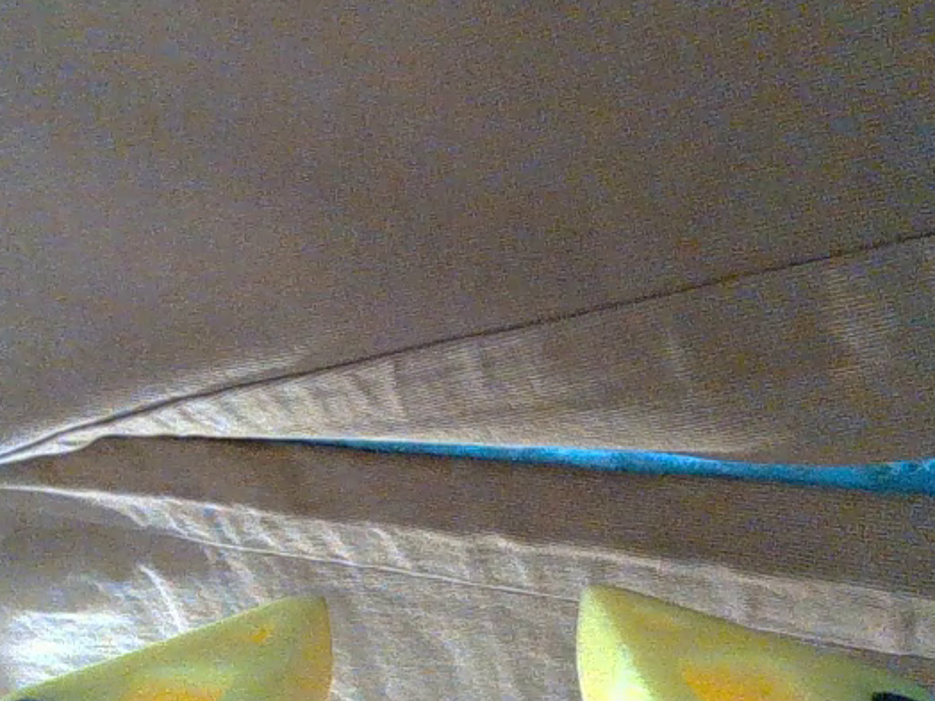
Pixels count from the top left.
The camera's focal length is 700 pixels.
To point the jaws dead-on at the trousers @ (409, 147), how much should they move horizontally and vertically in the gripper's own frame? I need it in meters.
It's 0.008 m left and 0.051 m up.
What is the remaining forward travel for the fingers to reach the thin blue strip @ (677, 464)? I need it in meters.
About 0.046 m.
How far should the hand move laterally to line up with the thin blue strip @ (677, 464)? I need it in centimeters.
4.5 cm right.
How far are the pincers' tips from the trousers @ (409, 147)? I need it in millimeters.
My estimate: 94 mm.
